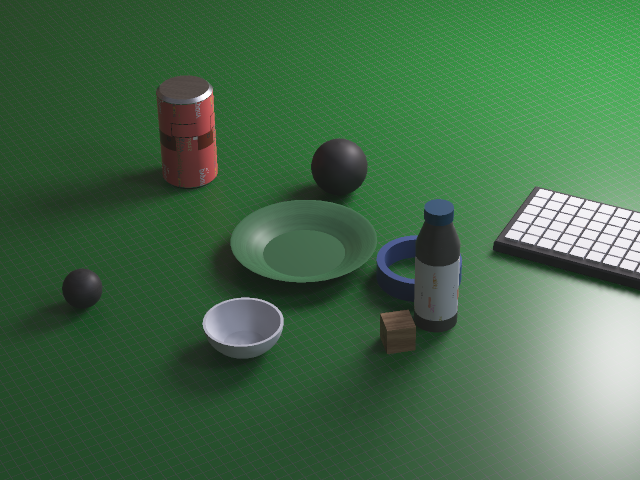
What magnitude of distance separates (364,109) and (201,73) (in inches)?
9.43

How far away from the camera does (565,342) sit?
65.30 inches

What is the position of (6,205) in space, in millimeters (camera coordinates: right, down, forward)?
(-369, -41, 1889)

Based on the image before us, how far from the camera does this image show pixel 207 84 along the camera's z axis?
187.4 centimetres

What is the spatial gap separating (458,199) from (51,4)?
770 mm

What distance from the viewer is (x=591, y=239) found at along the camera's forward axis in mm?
1785

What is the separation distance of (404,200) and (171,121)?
0.288m

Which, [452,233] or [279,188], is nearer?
[452,233]

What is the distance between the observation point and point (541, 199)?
1.853 m

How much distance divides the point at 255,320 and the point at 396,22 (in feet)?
2.399

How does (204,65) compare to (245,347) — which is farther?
(204,65)

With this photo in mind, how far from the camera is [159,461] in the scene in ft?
4.976

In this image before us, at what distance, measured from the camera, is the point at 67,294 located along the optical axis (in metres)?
1.697

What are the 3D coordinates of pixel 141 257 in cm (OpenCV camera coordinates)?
(-20.0, 2.0, 179.7)

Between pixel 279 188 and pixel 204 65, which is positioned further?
pixel 204 65

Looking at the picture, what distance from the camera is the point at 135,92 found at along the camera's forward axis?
2.112 m

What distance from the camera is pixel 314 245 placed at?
1804mm
